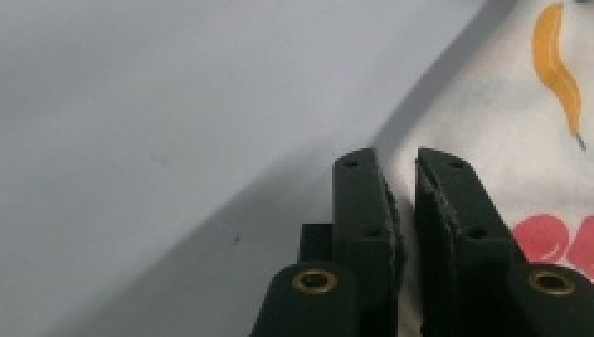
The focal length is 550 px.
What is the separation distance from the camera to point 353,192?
89 mm

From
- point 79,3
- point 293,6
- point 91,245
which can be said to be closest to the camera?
point 91,245

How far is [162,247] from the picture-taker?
103 millimetres

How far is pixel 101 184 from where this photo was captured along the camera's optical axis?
10.5cm

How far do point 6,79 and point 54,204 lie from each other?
0.089 feet

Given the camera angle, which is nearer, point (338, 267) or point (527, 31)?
point (338, 267)

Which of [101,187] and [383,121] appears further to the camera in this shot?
[383,121]

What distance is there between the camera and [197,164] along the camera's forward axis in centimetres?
11.3

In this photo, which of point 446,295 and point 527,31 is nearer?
point 446,295

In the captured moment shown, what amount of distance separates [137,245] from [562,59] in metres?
0.125

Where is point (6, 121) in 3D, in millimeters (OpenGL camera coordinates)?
(-52, 9, -104)

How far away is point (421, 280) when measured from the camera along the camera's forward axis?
0.290 feet

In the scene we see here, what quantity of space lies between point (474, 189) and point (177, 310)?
55mm

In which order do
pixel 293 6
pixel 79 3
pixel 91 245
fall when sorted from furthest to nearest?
pixel 293 6, pixel 79 3, pixel 91 245

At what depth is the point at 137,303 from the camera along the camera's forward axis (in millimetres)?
97

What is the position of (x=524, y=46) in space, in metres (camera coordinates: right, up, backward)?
(0.060, 0.032, -0.137)

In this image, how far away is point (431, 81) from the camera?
0.484 ft

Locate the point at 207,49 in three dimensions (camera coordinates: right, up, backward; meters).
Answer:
(-0.020, 0.027, -0.127)

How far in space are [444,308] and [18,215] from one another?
72 mm

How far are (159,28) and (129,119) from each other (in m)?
0.025

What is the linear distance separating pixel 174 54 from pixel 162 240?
43 mm

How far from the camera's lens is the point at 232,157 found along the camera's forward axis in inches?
4.59

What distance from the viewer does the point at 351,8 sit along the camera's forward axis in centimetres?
14.9
